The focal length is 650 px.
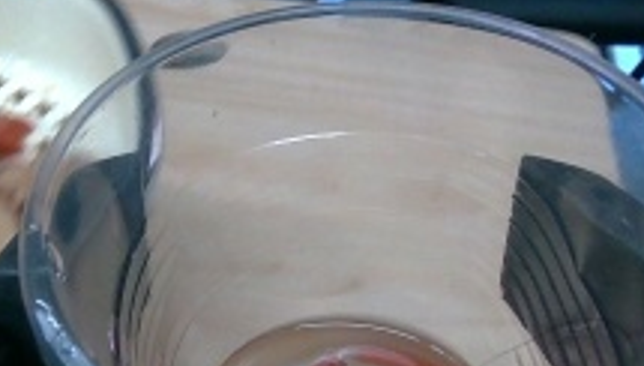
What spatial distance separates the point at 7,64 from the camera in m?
0.19

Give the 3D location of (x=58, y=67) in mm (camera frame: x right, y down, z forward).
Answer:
(-78, -34, 185)

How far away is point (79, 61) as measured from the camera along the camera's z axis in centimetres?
18.0

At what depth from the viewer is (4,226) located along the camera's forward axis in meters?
0.12

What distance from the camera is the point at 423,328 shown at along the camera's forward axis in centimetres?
14.9

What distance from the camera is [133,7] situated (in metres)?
0.46

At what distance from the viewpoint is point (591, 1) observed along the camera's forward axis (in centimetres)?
86.0

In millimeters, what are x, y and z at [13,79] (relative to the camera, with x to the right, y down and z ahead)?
(-92, -31, 186)

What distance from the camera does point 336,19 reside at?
119 millimetres

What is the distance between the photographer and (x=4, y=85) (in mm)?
184

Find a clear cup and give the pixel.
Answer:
[378,265]
